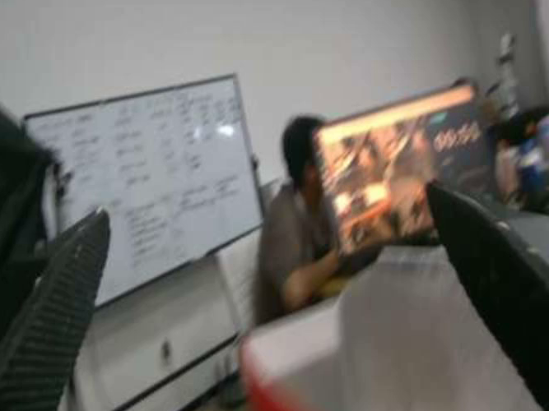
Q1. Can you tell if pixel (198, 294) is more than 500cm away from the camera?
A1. no

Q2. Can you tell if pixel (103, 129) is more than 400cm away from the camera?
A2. no

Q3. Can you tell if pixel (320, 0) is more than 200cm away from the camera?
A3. yes

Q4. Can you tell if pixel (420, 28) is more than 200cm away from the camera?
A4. yes

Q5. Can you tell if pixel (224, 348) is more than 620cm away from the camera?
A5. no

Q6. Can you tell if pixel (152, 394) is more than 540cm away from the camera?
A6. no

